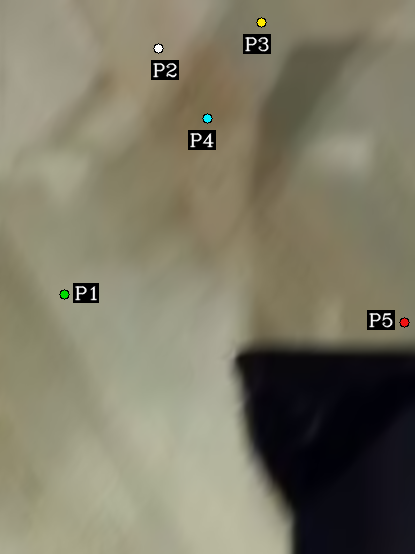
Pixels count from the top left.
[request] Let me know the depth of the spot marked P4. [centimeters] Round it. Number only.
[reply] 43
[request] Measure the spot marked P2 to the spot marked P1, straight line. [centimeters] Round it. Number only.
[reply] 13
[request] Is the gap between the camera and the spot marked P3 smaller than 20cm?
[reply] no
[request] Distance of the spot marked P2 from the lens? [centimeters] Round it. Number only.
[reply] 44
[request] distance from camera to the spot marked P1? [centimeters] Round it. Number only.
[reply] 44
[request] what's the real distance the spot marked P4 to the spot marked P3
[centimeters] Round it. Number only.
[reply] 5
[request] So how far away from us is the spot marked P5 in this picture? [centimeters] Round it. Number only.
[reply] 41
